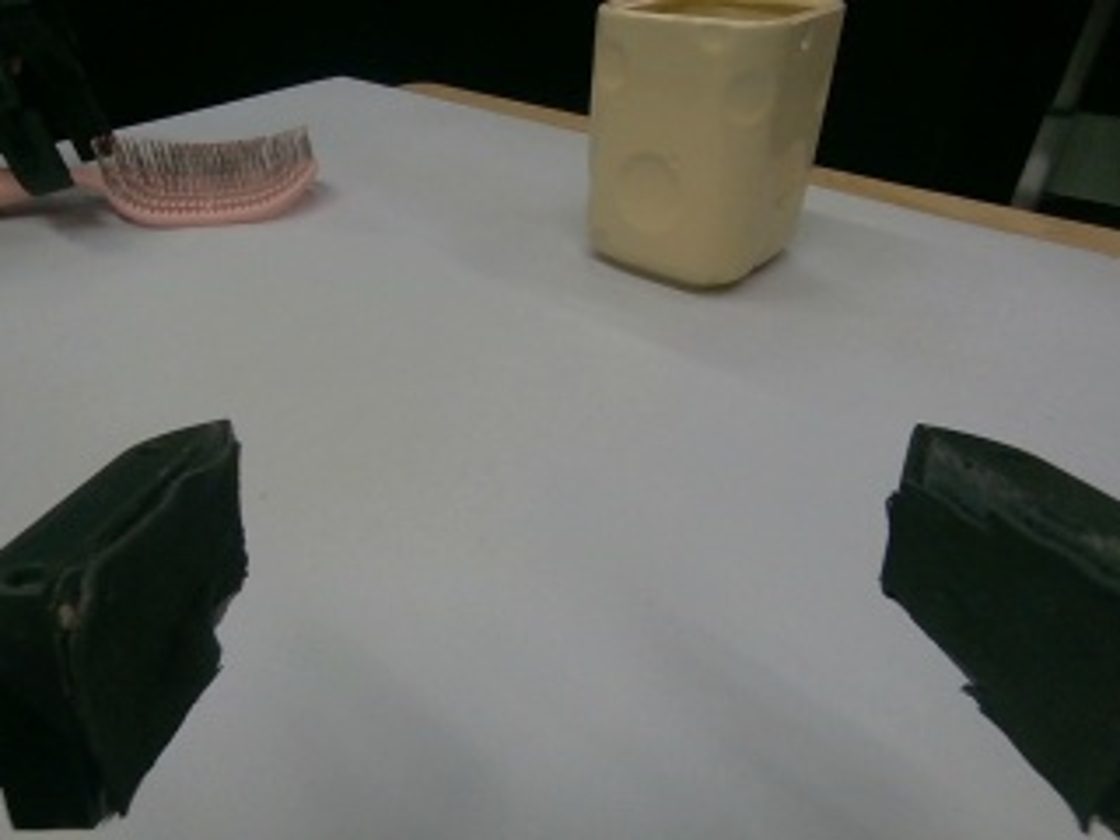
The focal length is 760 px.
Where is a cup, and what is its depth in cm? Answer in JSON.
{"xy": [712, 64], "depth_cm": 28.1}
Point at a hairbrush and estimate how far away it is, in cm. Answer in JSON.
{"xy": [173, 183], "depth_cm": 41.9}
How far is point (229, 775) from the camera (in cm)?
16.3
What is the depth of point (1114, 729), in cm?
6.1
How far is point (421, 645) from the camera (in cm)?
18.9
